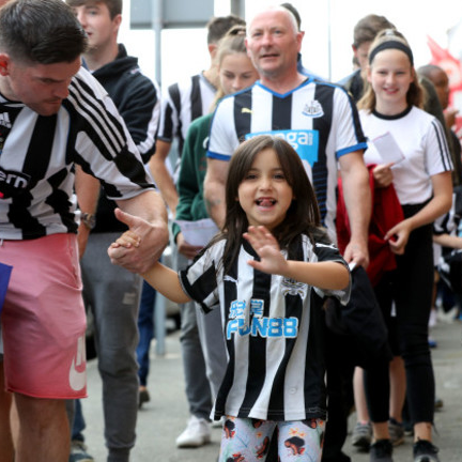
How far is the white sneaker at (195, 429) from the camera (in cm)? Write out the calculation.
Edges: (176, 439), (211, 439)
True size across the line of sight ≈ 21.1 cm
Apparent size = 211 − 176 = 35 px
Focal length ≈ 1110 px
Distance = focal length × true size / apparent size = 1110 × 21.1 / 35 = 669.2 cm
